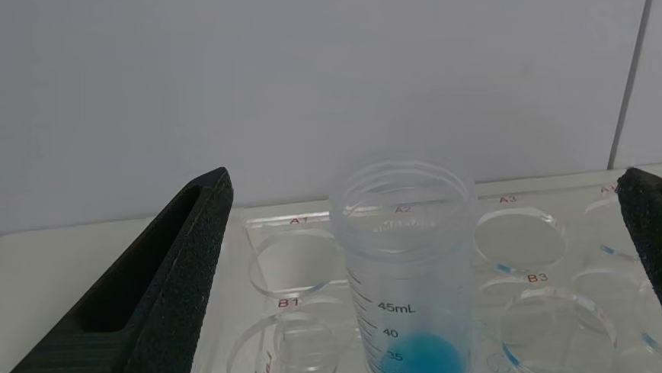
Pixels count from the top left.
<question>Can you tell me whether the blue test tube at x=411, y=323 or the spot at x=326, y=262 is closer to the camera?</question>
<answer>The blue test tube at x=411, y=323 is closest.</answer>
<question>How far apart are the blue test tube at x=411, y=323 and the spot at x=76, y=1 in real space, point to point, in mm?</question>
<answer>Approximately 217 mm.</answer>
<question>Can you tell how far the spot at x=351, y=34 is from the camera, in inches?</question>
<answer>The depth is 9.3 in.</answer>
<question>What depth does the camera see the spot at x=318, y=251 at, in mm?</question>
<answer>Close to 260 mm.</answer>
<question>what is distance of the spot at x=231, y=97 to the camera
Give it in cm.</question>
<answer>I'd estimate 26.1 cm.</answer>
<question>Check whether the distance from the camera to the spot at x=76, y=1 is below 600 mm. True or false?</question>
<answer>True.</answer>
